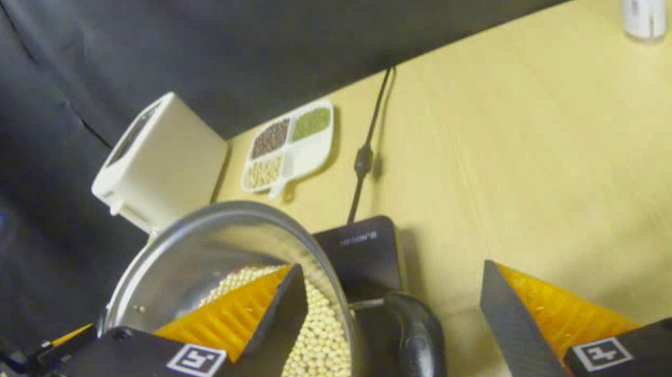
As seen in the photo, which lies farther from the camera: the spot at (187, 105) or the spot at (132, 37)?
the spot at (187, 105)
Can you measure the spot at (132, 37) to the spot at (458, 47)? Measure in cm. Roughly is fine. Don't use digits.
fifty-one centimetres
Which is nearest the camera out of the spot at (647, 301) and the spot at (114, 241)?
the spot at (647, 301)
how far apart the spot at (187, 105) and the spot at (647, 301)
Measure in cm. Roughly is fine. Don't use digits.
sixty-seven centimetres
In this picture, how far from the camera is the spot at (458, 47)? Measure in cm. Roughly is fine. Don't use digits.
forty-four centimetres
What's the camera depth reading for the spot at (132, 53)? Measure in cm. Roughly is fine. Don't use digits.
forty-five centimetres
